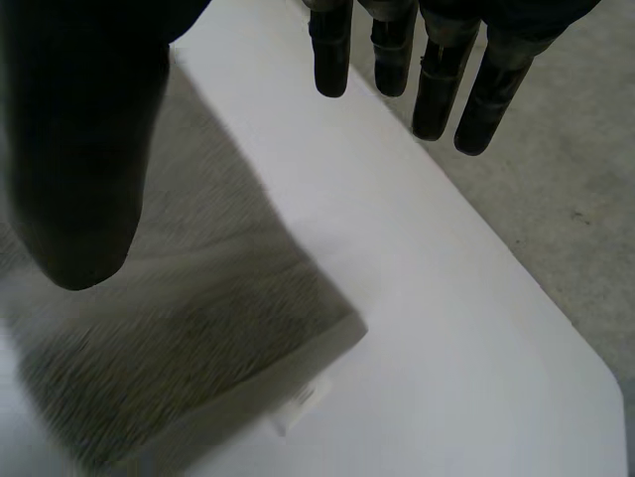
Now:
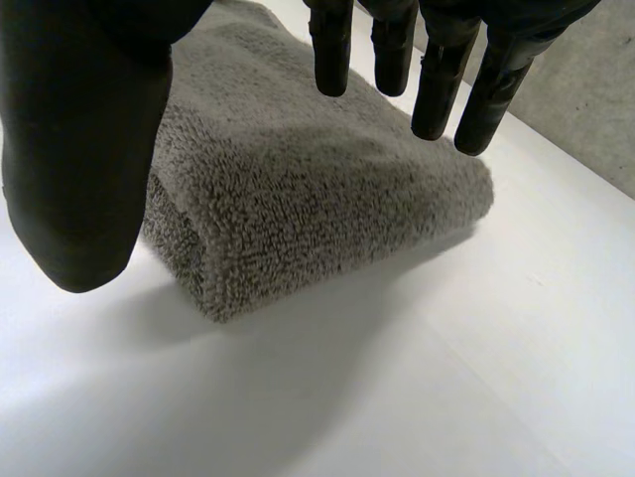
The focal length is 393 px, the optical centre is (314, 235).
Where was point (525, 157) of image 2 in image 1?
[358, 127]
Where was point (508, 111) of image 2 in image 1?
[369, 86]
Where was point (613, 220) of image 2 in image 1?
[414, 190]
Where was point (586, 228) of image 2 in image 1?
[382, 192]
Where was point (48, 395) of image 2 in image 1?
out of view
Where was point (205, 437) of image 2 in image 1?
out of view
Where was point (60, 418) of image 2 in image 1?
out of view
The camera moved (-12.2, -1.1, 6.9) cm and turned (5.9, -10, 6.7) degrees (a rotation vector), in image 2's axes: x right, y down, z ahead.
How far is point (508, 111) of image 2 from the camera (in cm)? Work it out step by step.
In image 1: (369, 86)
Lens distortion: small
With the camera's turn undone = (369, 86) rotated by (-5.9, 10, -6.7) degrees = (422, 117)
Disparity in x = 422 − 508 = -86 px
Pixels from centre = 422 − 314 = 108 px
Depth = (focal length × move right − pixels from centre × move ahead) ÷ disparity = (393 × (-12.2) − 108 × 6.9) ÷ (-86) = (-4794.6 − 745.2) ÷ (-86) = -5539.8 ÷ (-86) = 64.4 cm
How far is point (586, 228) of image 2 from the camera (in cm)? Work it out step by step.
In image 1: (382, 192)
Lens distortion: small
With the camera's turn undone = (382, 192) rotated by (-5.9, 10, -6.7) degrees = (451, 220)
Disparity in x = 451 − 586 = -135 px
Pixels from centre = 451 − 314 = 137 px
Depth = (focal length × move right − pixels from centre × move ahead) ÷ disparity = (393 × (-12.2) − 137 × 6.9) ÷ (-135) = (-4794.6 − 945.3) ÷ (-135) = -5739.9 ÷ (-135) = 42.5 cm
